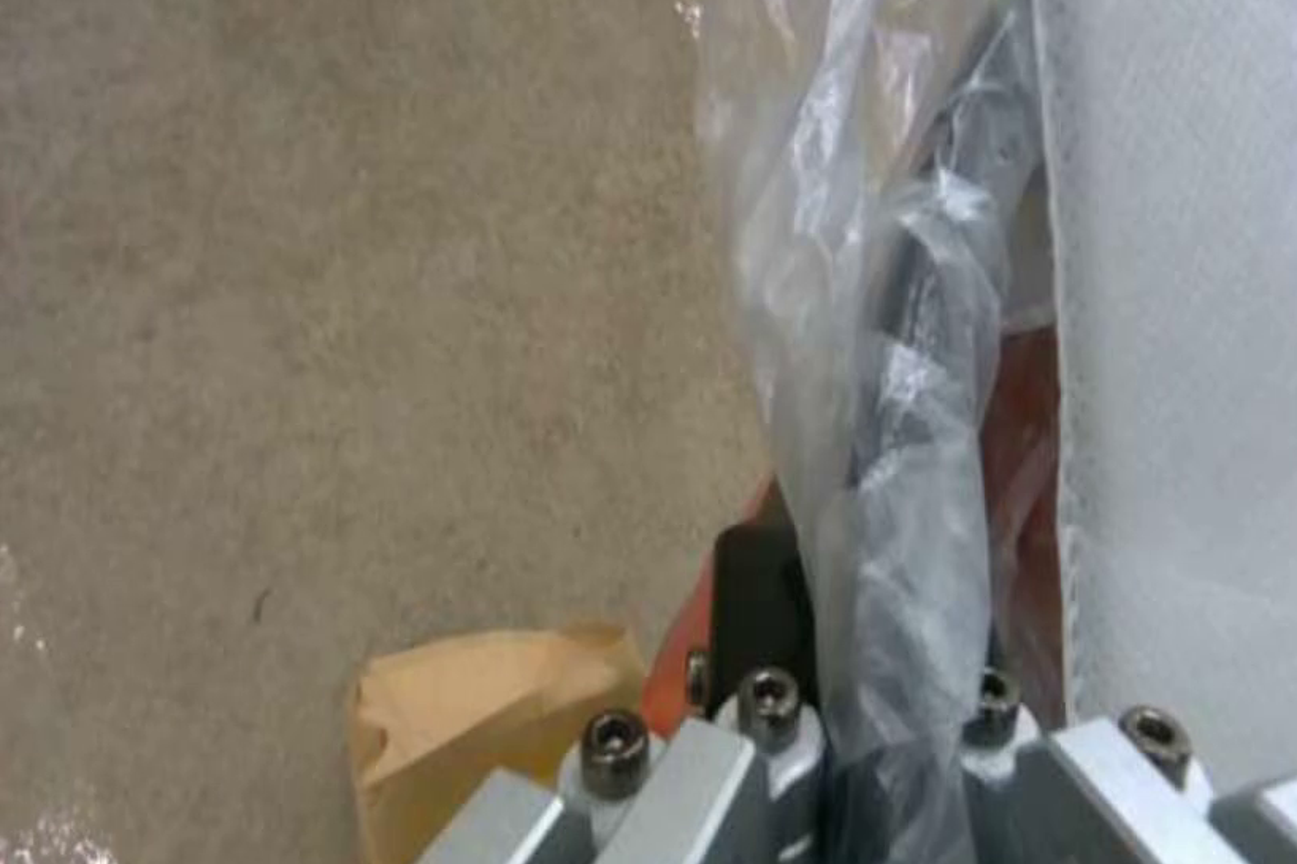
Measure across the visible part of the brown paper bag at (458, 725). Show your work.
True size ≈ 14.6 cm
Edges: (356, 792), (611, 626)
Size in pixels = √((611 - 356)² + (792 - 626)²) = 304 px
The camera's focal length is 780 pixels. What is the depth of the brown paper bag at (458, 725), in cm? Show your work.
Distance = focal length · true size / size in pixels = 780 · 14.6 / 304 = 37.5 cm
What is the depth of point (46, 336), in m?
0.424
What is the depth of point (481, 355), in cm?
50.5
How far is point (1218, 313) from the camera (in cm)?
9.9
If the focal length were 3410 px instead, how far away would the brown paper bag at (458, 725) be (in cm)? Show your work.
Distance = focal length · true size / size in pixels = 3410 · 14.6 / 304 = 163.8 cm
